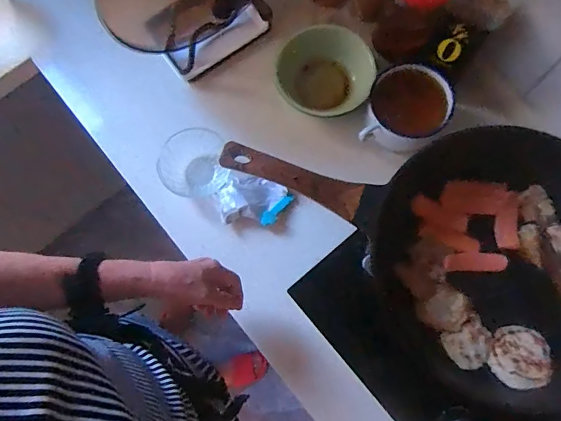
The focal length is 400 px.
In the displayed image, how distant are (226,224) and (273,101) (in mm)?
240

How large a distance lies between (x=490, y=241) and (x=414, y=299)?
144 mm

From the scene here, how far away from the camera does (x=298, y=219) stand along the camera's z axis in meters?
0.676

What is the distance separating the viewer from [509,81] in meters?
0.668

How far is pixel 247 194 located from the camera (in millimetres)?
678

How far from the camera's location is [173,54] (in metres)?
0.741

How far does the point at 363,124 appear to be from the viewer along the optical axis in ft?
2.278

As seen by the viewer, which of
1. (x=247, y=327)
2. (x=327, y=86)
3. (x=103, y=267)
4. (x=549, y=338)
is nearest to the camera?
(x=103, y=267)

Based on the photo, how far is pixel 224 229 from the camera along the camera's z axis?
0.675 meters

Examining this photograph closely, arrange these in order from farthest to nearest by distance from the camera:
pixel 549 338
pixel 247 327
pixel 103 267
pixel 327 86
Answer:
pixel 327 86, pixel 247 327, pixel 549 338, pixel 103 267

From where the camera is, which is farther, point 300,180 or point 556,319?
point 556,319

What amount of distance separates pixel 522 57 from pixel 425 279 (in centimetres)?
38.4

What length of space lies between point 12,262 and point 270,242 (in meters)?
0.363

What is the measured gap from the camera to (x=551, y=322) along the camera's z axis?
1.808 ft

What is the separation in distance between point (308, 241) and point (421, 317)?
209 millimetres

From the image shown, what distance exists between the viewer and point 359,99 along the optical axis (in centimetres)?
67.1

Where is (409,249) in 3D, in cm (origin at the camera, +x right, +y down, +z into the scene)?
(18.7, 5.6, 58.0)

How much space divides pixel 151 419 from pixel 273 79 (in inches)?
22.85

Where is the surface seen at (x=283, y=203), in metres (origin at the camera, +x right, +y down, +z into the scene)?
(0.005, -0.012, 0.682)

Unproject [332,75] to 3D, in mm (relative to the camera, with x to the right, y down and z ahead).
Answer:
(97, -249, 738)

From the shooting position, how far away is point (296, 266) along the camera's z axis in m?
0.667

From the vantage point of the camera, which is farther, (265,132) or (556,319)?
(265,132)

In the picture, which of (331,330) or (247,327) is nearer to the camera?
(331,330)
